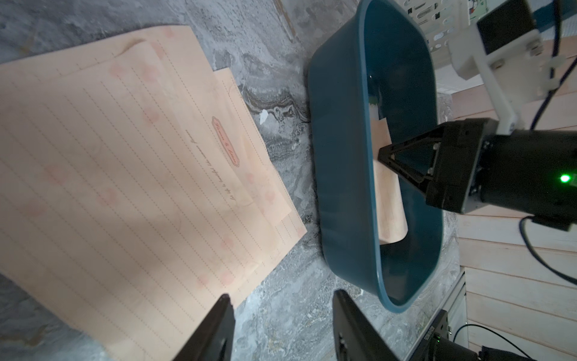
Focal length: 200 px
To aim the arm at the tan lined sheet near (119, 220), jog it 8.6 cm left and 2.5 cm up.
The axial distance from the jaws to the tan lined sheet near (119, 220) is 2.4 cm.
